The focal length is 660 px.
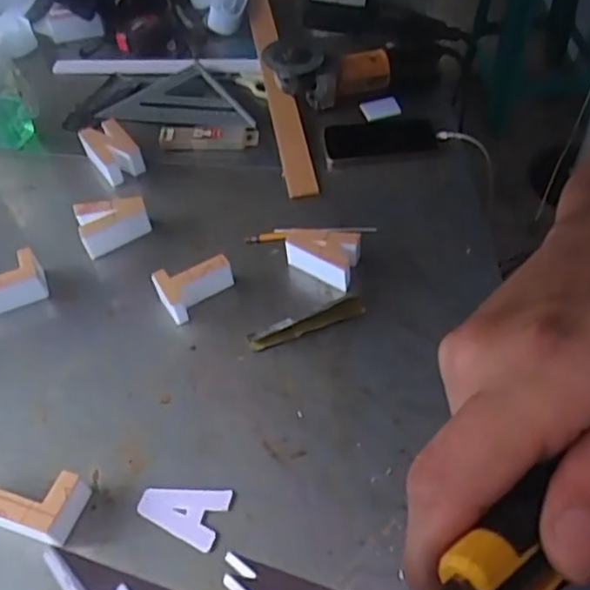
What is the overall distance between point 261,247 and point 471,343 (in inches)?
26.40

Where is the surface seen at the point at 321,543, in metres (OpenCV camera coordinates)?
(0.026, 0.228, 0.616)

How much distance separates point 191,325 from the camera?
2.569ft

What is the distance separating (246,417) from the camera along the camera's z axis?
69.6 centimetres

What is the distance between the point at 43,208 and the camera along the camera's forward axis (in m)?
1.008

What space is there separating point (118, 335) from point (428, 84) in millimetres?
589

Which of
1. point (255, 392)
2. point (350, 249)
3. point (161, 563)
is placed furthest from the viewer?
point (350, 249)

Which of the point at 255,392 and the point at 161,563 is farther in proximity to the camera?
the point at 255,392

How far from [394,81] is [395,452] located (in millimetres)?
573

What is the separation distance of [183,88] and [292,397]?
0.584m

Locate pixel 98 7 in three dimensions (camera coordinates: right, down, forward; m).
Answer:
(-0.341, -0.503, 1.158)

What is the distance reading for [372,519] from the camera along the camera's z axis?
2.056ft

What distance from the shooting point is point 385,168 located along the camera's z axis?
91.4 cm

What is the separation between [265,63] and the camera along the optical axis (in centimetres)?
93.2

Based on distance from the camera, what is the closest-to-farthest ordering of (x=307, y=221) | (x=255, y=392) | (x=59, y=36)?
(x=255, y=392)
(x=307, y=221)
(x=59, y=36)

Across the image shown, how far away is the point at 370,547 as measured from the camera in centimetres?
61.1

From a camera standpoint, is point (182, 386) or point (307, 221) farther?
point (307, 221)

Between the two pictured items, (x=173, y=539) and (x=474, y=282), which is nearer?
(x=173, y=539)

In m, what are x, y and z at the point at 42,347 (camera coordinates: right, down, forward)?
(-0.294, 0.061, 0.801)

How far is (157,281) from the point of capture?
0.770 m

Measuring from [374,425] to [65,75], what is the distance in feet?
2.629

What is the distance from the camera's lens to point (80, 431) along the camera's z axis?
71.5cm

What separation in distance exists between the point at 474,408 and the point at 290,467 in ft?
1.702
